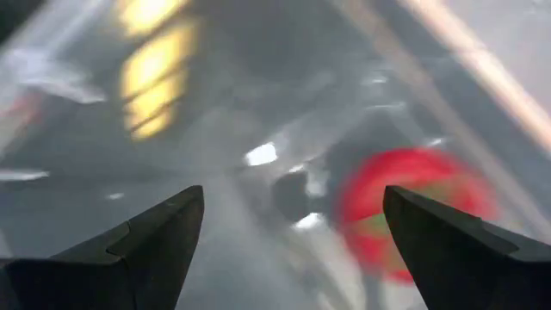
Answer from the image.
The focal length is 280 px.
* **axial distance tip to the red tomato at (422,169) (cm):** 8.1
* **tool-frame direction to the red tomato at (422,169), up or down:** down
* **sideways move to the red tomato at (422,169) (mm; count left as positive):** -91
